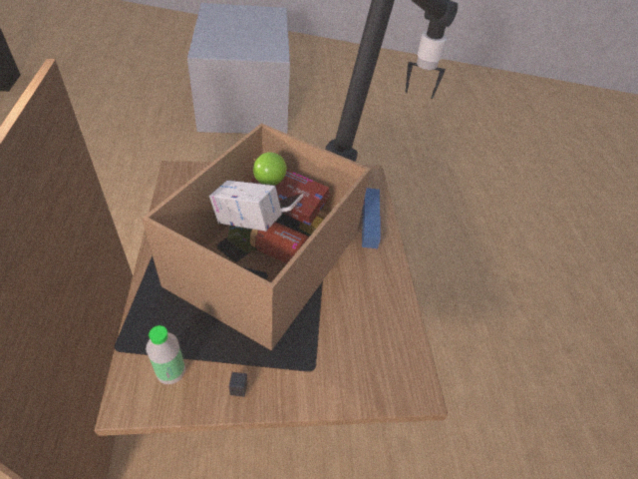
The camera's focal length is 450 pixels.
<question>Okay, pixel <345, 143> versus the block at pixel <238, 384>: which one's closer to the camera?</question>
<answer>block at pixel <238, 384></answer>
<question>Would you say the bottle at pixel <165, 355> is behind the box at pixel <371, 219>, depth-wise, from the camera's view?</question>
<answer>no</answer>
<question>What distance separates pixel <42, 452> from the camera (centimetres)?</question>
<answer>103.5</answer>
